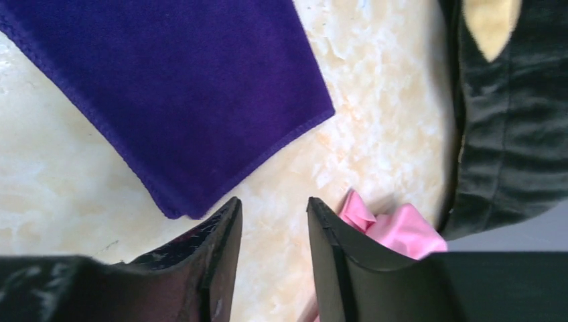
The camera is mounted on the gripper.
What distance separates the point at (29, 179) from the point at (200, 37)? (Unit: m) about 0.112 m
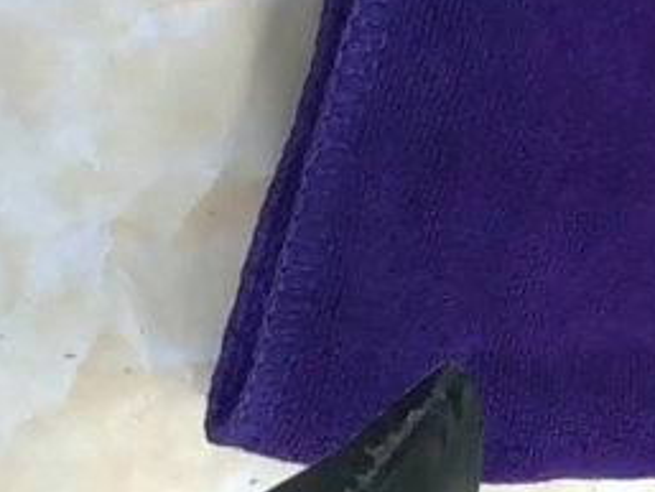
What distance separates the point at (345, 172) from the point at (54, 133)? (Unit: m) about 0.041 m
